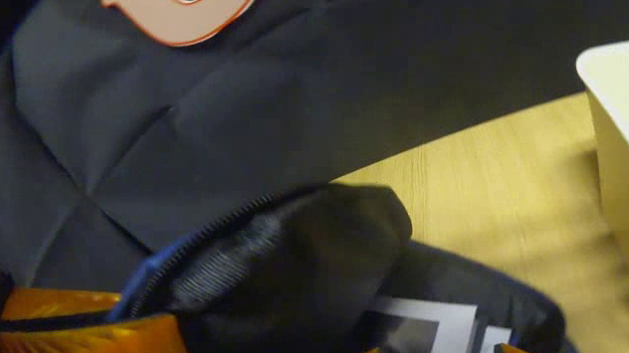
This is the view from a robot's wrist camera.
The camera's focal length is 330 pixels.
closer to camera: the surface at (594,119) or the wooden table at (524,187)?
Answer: The surface at (594,119), I think.
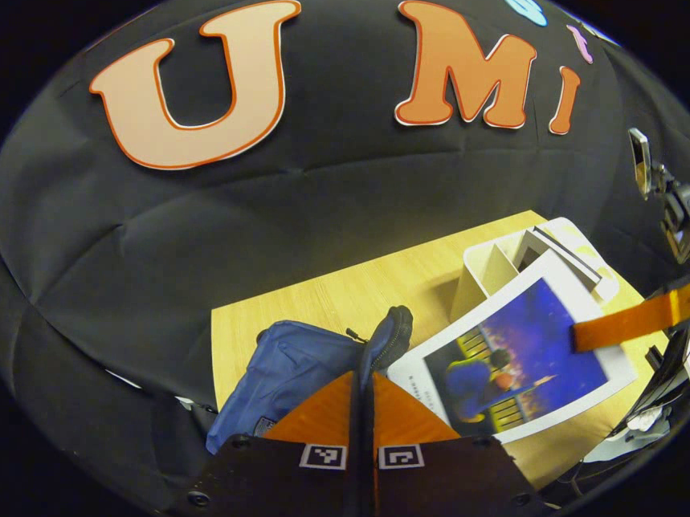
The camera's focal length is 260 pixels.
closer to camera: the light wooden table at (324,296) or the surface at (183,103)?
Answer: The surface at (183,103), I think.
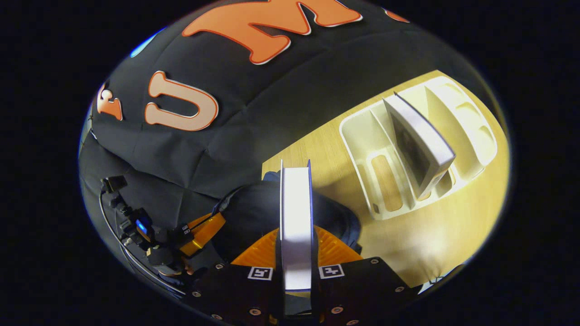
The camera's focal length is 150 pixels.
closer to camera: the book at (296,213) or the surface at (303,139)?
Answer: The book at (296,213), I think.
